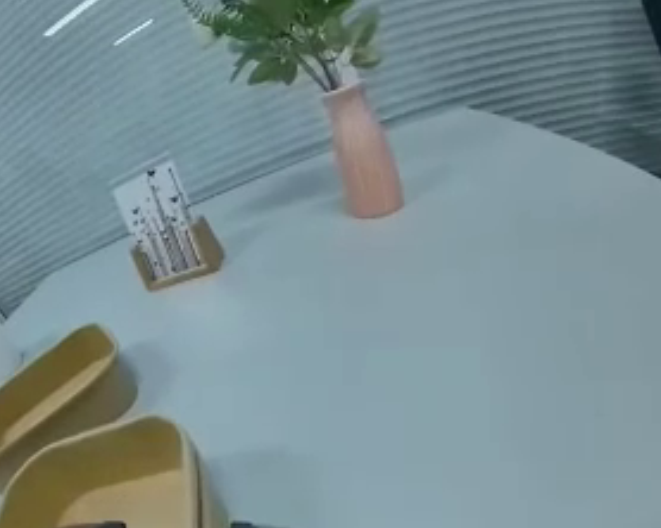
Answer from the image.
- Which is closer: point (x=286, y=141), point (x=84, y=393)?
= point (x=84, y=393)
